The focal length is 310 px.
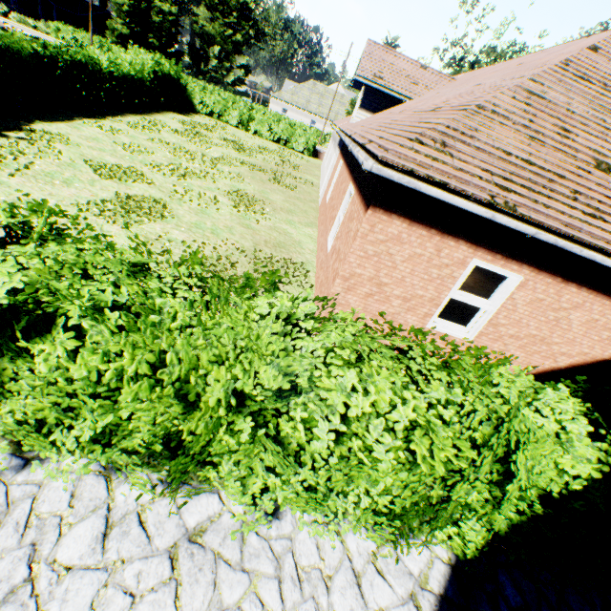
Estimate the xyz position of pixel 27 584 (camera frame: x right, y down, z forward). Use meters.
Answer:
(-2.17, 2.18, 2.39)

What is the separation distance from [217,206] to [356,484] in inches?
381

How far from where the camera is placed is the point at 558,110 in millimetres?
5750

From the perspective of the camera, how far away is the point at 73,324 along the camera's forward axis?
2184mm

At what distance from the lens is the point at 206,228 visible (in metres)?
8.78

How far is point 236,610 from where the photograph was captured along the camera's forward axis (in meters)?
2.66

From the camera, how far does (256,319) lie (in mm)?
2523

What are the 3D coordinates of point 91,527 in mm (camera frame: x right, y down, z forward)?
(-1951, 2021, 2781)

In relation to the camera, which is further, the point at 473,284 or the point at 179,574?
the point at 473,284

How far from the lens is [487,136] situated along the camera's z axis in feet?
16.6

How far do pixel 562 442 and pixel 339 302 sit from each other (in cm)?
389

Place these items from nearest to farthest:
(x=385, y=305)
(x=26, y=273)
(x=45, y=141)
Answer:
(x=26, y=273), (x=385, y=305), (x=45, y=141)

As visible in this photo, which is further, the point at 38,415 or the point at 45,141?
the point at 45,141

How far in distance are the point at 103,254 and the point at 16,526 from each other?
8.13ft

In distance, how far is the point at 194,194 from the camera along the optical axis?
10484mm

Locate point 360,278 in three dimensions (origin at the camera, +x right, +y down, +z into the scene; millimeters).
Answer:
(1025, -508, 5707)

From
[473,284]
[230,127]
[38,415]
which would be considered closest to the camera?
[38,415]

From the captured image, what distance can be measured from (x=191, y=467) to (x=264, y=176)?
1649 centimetres

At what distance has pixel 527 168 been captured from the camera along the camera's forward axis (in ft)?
16.6

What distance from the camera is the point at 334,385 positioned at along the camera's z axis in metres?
2.16

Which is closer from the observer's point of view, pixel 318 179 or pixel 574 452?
pixel 574 452

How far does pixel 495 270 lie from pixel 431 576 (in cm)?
465

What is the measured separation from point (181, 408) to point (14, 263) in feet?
4.83
